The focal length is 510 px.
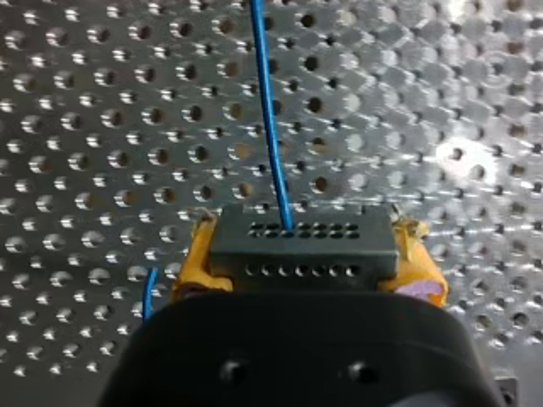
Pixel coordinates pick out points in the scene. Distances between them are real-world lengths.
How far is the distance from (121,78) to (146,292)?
0.112 metres

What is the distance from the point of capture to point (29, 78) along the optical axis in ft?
0.869

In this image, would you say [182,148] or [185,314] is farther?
[182,148]

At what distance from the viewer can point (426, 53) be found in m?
0.258

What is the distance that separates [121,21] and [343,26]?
0.110 m

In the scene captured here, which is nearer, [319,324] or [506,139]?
[319,324]

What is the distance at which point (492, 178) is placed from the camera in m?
0.267

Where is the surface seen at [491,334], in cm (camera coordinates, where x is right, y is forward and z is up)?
(12.4, 27.9, -7.4)

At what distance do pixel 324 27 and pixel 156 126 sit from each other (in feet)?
0.322

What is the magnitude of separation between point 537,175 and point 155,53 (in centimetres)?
20.7

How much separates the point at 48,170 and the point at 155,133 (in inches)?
2.32

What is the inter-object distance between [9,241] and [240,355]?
242mm

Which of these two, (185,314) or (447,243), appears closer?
(185,314)

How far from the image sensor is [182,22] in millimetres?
259

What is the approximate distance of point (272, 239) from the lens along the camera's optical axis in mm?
119

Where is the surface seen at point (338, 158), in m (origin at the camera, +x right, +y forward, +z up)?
(0.036, 0.271, 0.024)

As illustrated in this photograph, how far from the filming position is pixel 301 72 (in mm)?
260

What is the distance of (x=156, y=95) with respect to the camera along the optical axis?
264mm

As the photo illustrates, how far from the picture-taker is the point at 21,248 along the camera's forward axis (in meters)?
0.280

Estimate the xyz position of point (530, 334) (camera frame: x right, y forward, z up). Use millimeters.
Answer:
(146, 278, -74)

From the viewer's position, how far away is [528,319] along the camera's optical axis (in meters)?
0.277
